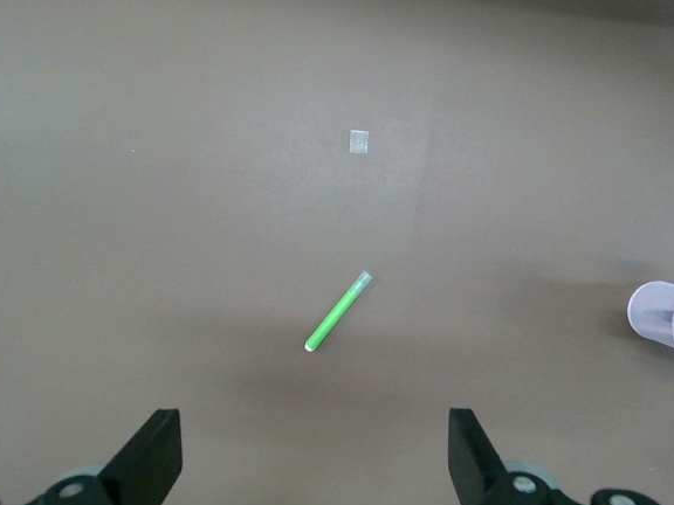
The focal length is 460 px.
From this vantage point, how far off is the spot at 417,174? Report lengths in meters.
0.603 meters.
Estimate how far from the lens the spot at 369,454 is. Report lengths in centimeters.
63.1 centimeters.
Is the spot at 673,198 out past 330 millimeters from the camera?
Yes.
